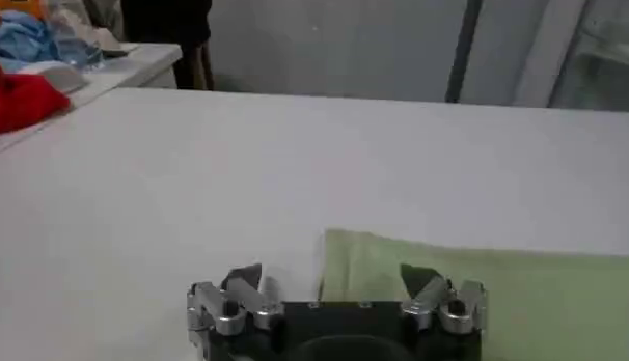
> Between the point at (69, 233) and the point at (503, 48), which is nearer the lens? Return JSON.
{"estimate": "point at (69, 233)"}
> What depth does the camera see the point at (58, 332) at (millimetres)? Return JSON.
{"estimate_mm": 194}
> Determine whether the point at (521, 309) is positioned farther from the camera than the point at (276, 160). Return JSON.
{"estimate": false}
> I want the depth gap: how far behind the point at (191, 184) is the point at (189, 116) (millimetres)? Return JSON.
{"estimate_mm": 122}
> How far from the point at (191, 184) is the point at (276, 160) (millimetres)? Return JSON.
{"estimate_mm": 88}
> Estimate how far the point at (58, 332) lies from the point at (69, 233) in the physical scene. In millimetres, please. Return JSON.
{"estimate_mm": 92}
